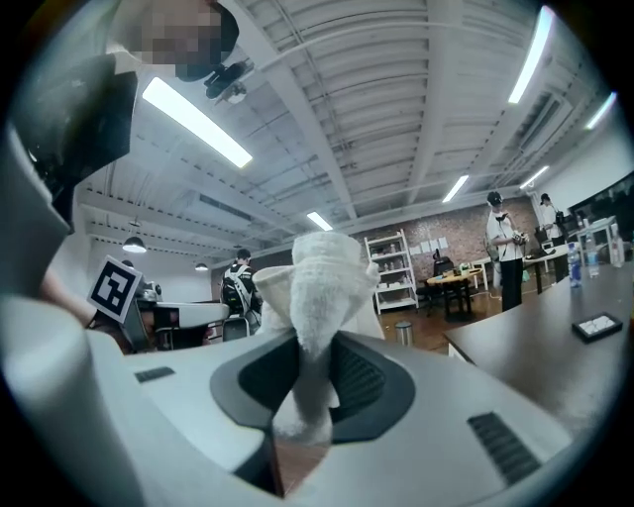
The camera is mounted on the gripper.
(1) Along the viewing direction, how far away is the surface at x=247, y=301? Answer in m. Number only.
Solution: 1.53
(2) how far apart the surface at x=220, y=181 and the surface at x=247, y=301
Answer in m. Number only.
Solution: 2.19
(3) From the viewpoint of this shot, is the surface at x=220, y=181 under 4m away?
Solution: Yes
